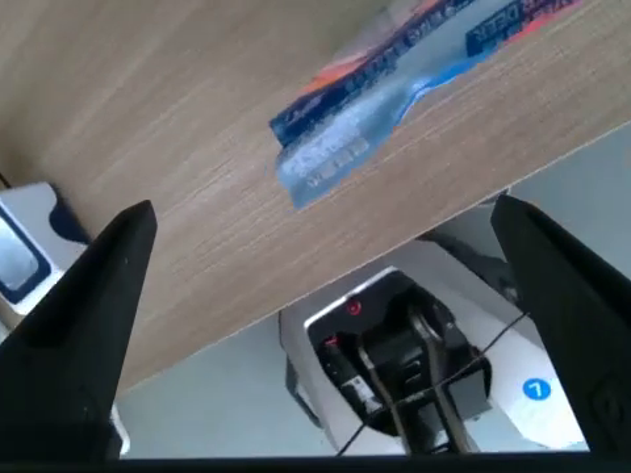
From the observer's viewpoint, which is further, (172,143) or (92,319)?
(172,143)

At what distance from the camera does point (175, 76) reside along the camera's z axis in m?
0.378

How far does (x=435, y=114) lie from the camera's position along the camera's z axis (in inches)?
13.05

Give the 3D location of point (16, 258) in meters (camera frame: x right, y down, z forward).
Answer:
(-0.300, 0.022, 0.409)

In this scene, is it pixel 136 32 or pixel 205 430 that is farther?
pixel 205 430

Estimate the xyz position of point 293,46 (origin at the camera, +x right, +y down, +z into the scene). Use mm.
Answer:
(-18, -153, 345)

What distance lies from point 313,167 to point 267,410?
1273mm

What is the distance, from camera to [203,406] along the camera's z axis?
1.401 m

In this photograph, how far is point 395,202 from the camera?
352mm

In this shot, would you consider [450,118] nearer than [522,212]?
No

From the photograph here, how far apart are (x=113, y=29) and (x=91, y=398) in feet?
1.329

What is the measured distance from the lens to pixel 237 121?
372 millimetres

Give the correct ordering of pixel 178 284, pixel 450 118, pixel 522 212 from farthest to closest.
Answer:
pixel 178 284
pixel 450 118
pixel 522 212

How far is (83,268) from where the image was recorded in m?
0.090

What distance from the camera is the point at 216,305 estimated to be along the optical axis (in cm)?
41.9

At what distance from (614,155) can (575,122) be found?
851 mm

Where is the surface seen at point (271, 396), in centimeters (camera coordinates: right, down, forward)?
(-13.8, 49.4, 132.1)

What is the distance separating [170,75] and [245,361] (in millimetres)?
1076

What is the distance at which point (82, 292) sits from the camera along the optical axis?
0.085 m

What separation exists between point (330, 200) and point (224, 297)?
144 mm

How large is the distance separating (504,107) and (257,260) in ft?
0.774

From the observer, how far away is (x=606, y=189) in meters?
1.020

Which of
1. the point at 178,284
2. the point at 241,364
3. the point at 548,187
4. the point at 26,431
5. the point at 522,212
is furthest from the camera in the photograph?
the point at 241,364
